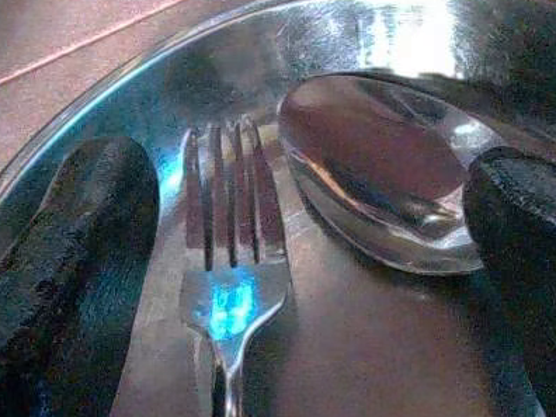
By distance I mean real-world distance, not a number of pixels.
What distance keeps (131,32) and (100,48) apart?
0.041 ft

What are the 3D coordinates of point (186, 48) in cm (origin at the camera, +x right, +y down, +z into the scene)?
(-2.3, -4.0, 13.7)

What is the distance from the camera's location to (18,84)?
197 millimetres

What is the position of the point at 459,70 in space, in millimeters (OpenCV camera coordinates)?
(45, -34, 137)

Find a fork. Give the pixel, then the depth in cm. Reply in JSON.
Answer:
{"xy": [233, 243], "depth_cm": 12.3}

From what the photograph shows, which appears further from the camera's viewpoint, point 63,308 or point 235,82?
point 235,82

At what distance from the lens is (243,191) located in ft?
0.43

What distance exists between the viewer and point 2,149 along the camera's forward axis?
0.592ft

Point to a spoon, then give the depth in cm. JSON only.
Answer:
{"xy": [381, 166], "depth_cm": 12.7}

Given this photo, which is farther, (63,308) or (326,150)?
(326,150)

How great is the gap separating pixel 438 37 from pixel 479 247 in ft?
0.20

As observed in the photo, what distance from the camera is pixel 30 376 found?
6.0 centimetres

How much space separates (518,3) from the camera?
12.4 cm

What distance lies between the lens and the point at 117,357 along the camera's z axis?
0.08m

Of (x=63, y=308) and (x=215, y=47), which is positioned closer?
(x=63, y=308)

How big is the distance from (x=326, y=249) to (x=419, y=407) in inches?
1.53

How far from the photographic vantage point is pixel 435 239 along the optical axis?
0.12 meters

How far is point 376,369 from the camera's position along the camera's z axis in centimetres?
11.5

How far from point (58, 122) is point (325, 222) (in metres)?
0.07
